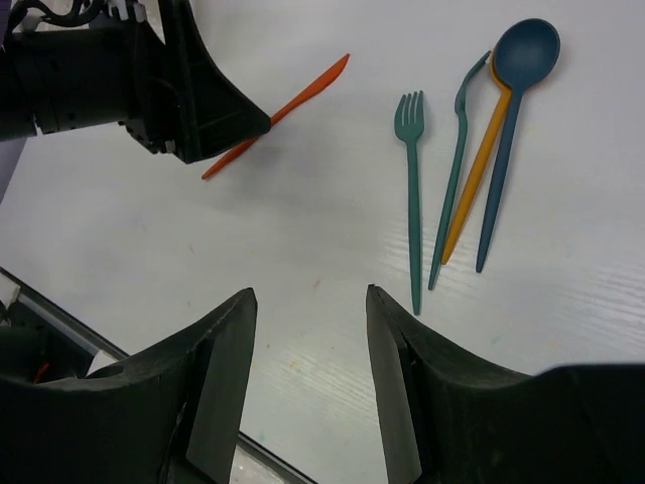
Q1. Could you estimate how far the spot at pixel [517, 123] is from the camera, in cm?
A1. The camera is 27.8 cm from the spot at pixel [517, 123].

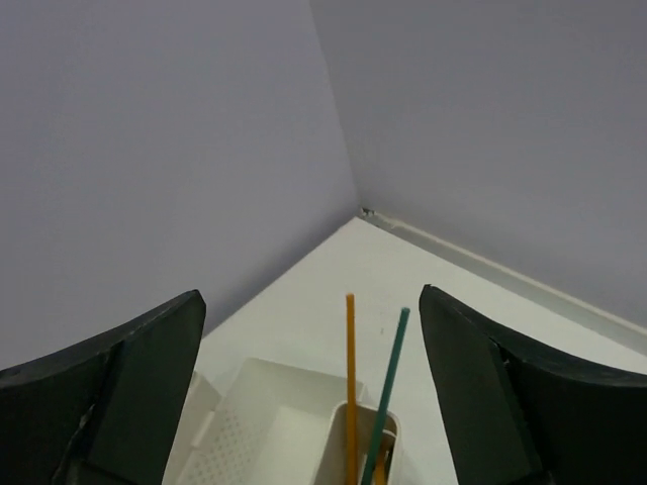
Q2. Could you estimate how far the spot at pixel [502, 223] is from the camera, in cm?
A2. The camera is 45.6 cm from the spot at pixel [502, 223].

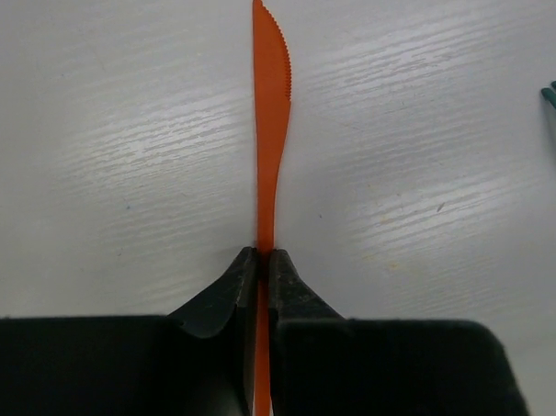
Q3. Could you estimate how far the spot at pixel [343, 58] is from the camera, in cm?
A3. The camera is 13.5 cm from the spot at pixel [343, 58].

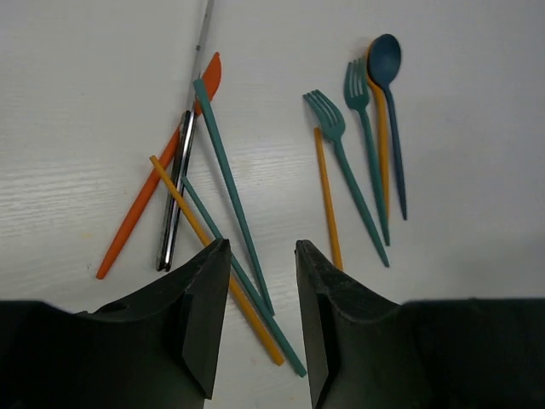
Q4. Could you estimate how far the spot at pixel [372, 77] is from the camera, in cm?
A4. The camera is 31.1 cm from the spot at pixel [372, 77].

